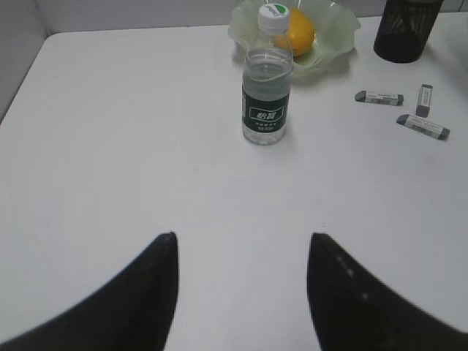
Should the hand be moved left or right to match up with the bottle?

Easy: right.

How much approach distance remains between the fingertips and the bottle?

31.8 cm from the fingertips.

